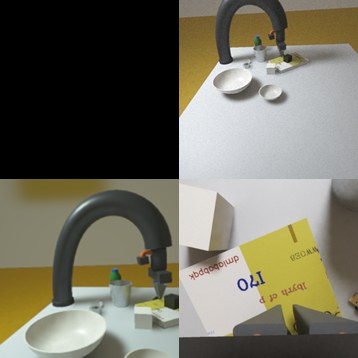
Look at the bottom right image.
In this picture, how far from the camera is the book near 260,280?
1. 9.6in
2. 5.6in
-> 2
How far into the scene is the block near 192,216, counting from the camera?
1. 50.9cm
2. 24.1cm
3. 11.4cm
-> 3
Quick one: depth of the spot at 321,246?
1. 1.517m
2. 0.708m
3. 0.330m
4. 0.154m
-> 4
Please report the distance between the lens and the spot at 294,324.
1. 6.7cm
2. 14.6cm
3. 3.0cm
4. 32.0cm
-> 2
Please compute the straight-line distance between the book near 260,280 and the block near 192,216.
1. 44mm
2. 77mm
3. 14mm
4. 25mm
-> 2
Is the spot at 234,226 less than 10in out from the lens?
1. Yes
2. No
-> 1
